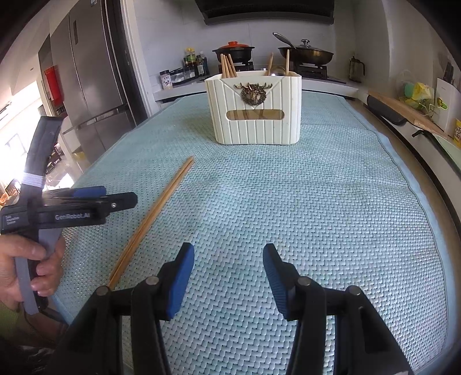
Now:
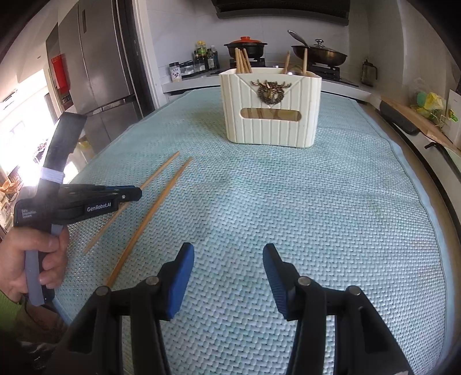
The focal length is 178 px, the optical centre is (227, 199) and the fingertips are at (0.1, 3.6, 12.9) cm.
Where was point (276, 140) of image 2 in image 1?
[262, 139]
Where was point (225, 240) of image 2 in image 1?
[214, 232]
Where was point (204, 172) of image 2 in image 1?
[194, 173]
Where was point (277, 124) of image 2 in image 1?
[262, 123]
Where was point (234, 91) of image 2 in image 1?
[219, 95]
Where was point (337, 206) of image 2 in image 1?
[322, 196]
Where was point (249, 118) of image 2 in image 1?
[235, 120]
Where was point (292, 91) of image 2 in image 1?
[274, 91]
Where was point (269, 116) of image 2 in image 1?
[254, 117]
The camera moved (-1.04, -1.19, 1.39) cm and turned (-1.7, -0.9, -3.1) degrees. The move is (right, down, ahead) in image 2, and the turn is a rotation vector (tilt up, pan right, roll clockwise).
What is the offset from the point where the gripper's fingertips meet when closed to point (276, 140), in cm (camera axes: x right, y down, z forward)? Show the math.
Same point in image 1: (262, 139)
Lens distortion: small
Without the rotation = (262, 139) rotated by (1.7, 0.9, 3.1) degrees = (269, 135)
Shift in x = 269 - 276 = -7 px, too small to triangulate
Depth ≈ 27.8 cm
Right of the camera ≈ 8.2 cm
Down from the camera ≈ -10.0 cm
From the fingertips = (right, down, depth) - fingertips = (8.2, -10.0, 27.8) - (0.1, 3.6, 12.9) = (8.1, -13.6, 14.9) cm
Is that point where the fingertips would close? no
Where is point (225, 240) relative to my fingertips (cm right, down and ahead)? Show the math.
Same point in image 1: (214, 232)
Lens distortion: small
Without the rotation = (214, 232) rotated by (1.7, 0.9, 3.1) degrees = (215, 226)
Shift in y = 226 - 240 = -14 px
Pixels from centre = 226 - 199 = 27 px
Depth = (focal length · move down - pixels from centre · move ahead) / shift = (178 · (-1.19) - 27 · 1.39) / (-14) = (-211.82 - 37.53) / (-14) = -249.35 / (-14) = 17.8 cm
Right of the camera = (x - centre x) · depth / focal length = (225 - 227) · 17.8 / 178 = -0.2 cm
Down from the camera = (y - centre y) · depth / focal length = (240 - 199) · 17.8 / 178 = 4.1 cm
From the fingertips = (right, down, depth) - fingertips = (-0.2, 4.1, 17.8) - (0.1, 3.6, 12.9) = (-0.3, 0.5, 4.9) cm
Is that point where the fingertips would close? no
